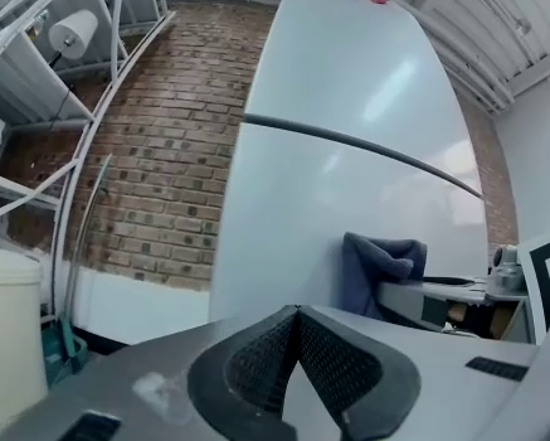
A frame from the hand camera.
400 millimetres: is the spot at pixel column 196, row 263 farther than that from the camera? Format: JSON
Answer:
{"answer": true}
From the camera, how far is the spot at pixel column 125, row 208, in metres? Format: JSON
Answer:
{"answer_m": 0.734}
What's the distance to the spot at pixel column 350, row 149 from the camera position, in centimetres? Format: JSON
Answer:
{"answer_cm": 21.3}
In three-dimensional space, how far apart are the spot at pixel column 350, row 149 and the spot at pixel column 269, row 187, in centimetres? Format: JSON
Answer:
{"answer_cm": 11.3}
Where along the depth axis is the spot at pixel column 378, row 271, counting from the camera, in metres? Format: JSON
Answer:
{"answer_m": 0.157}
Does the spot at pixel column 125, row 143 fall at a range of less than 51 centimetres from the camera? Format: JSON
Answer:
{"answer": false}
